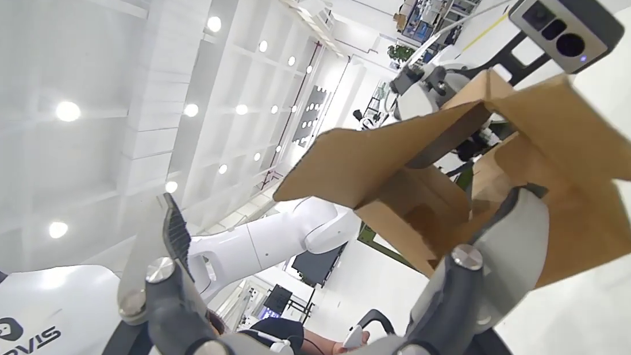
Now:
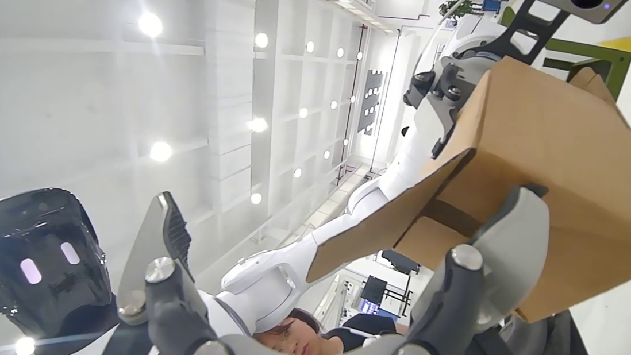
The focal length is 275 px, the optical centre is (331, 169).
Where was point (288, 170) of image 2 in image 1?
[213, 164]
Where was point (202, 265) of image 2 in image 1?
[90, 251]
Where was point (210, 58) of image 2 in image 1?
[152, 25]
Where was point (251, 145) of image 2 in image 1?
[178, 129]
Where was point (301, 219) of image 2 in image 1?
[216, 217]
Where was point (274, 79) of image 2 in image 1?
[218, 67]
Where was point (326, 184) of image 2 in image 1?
[250, 186]
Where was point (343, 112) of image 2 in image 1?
[282, 119]
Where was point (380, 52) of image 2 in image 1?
[328, 72]
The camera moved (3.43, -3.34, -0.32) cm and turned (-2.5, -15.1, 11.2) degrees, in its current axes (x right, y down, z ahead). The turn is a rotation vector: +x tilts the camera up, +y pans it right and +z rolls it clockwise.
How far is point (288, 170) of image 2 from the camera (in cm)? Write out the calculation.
Match in image 1: (213, 164)
Lens distortion: small
Without the rotation = (213, 164) rotated by (2.5, 15.1, -11.2) degrees = (291, 167)
Shift in x = 291 − 288 = 3 px, too small to triangulate
Depth by eye ≈ 544.3 cm
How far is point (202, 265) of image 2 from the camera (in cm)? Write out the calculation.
Match in image 1: (90, 251)
Lens distortion: too large to triangulate
Depth by eye ≈ 437.7 cm
